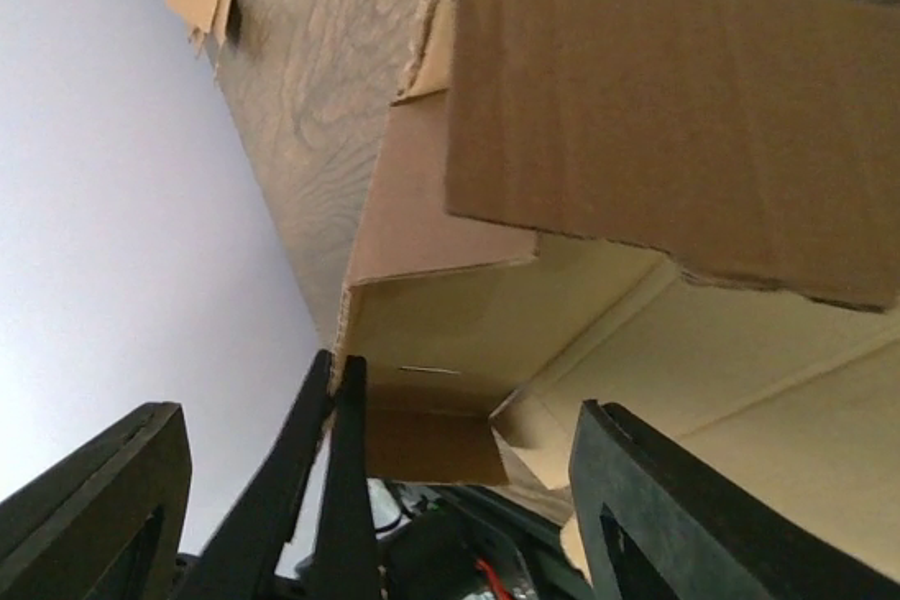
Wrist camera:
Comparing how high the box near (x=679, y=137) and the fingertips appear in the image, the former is higher.
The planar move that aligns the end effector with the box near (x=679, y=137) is 4 centimetres right and 4 centimetres up.
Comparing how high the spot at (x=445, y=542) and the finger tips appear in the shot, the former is lower.
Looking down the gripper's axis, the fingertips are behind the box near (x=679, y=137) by 2 centimetres.
